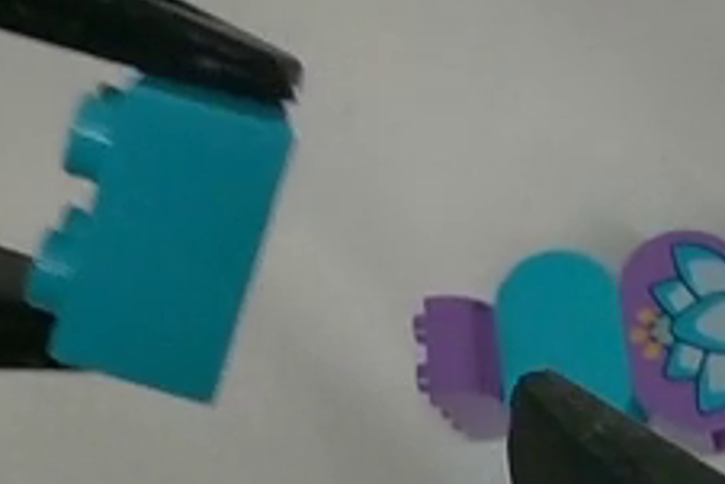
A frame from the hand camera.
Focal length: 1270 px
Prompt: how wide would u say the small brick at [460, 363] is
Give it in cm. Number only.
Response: 2.5

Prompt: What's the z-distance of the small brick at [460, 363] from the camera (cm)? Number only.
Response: 38.6

